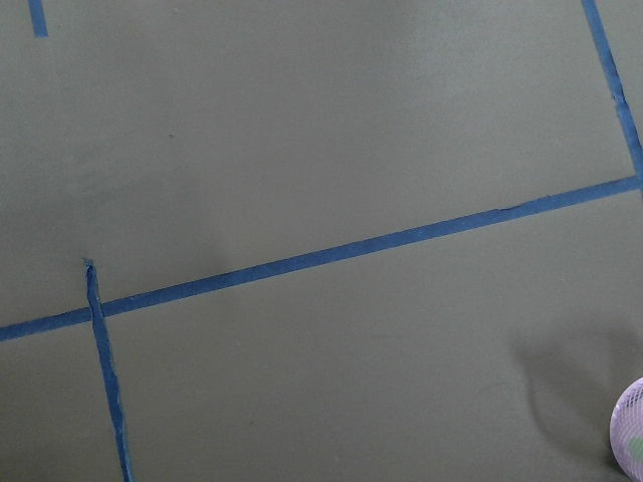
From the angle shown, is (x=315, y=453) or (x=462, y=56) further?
(x=462, y=56)

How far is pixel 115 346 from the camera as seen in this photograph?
0.328 metres

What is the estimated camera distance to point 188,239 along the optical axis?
333mm

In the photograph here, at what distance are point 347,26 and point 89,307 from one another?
27.5 centimetres

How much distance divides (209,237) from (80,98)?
140 mm

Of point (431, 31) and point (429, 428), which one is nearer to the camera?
point (429, 428)

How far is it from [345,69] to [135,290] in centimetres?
21.9

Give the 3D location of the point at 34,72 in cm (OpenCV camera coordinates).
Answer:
(-21.1, -12.6, 34.2)

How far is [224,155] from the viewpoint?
0.338m

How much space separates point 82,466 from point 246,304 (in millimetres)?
158

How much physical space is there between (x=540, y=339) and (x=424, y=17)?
0.812 feet

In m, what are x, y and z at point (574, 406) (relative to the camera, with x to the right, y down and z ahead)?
(0.175, 0.113, 0.324)

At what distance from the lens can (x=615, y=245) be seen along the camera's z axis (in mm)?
332

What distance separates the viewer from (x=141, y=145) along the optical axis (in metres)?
0.338

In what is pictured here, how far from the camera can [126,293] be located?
13.00 inches

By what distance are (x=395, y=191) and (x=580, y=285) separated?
14.6cm

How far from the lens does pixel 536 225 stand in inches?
13.12

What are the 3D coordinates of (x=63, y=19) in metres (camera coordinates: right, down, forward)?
(-0.191, -0.166, 0.345)

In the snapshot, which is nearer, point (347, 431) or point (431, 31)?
point (347, 431)

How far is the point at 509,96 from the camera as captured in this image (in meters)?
0.340

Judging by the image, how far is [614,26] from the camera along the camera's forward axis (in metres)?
0.344
